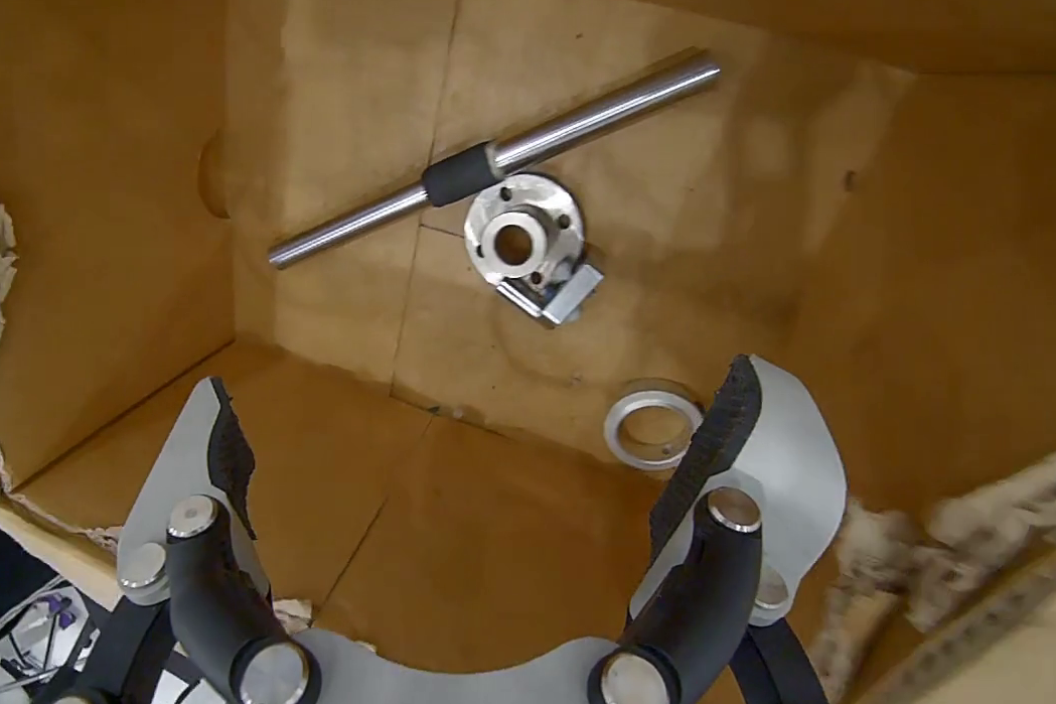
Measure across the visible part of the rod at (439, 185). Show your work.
True size ~ 23.6 cm
Edge pixels: (270, 263), (713, 60)
Apparent size = sqrt((713 - 270)**2 + (263 - 60)**2) = 487 px
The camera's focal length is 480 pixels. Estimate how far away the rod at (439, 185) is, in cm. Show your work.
Distance from the camera = focal length * true size / apparent size = 480 * 23.6 / 487 = 23.3 cm
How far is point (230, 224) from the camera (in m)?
0.283
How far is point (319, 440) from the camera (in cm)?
26.8
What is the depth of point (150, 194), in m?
0.228
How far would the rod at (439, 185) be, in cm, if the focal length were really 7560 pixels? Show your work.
Distance from the camera = focal length * true size / apparent size = 7560 * 23.6 / 487 = 366.4 cm
